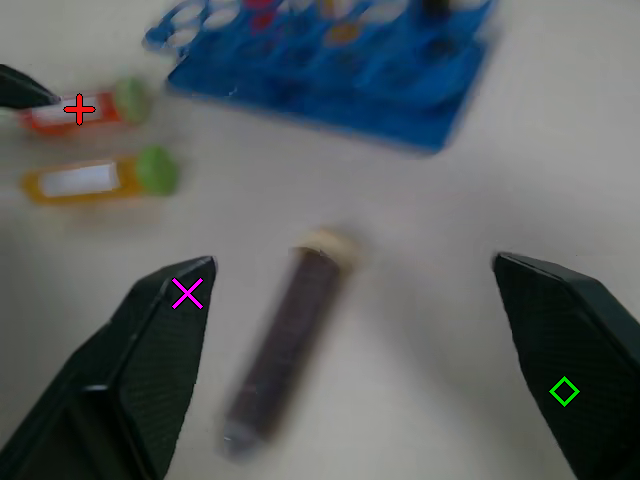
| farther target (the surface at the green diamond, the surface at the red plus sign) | surface at the red plus sign |
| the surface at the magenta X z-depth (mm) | 81 |
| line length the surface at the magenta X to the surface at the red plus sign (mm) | 302 |
